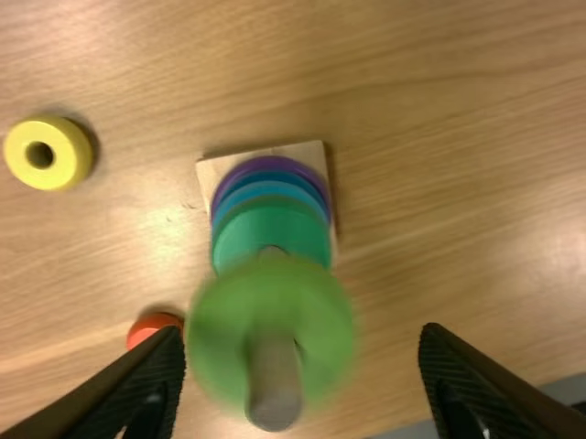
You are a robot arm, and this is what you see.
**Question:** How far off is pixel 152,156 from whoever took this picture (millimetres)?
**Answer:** about 246 millimetres

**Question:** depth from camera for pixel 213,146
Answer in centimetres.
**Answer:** about 24.7 centimetres

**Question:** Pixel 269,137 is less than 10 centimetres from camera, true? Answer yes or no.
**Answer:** no

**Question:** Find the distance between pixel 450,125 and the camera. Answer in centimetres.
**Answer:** about 25.6 centimetres

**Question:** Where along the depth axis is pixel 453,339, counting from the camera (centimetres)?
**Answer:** about 7.3 centimetres

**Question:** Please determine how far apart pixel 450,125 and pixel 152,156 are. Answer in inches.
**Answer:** about 8.3 inches

